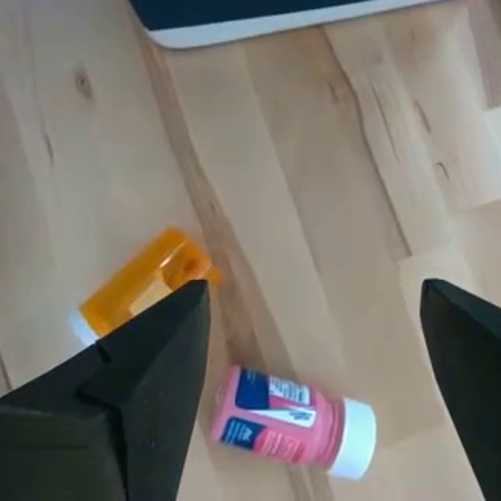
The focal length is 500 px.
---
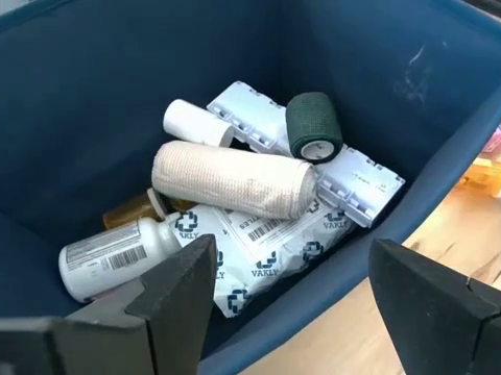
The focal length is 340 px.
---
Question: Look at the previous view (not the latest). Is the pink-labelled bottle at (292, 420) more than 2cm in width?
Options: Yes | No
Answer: Yes

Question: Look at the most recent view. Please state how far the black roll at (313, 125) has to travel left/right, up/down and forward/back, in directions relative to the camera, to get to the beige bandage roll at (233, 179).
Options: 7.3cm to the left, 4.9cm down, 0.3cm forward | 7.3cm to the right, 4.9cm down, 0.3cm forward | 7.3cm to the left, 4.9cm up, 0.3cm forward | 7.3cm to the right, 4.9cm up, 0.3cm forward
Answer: 7.3cm to the left, 4.9cm down, 0.3cm forward

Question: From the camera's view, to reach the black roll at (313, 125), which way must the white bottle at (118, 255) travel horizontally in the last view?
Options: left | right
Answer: right

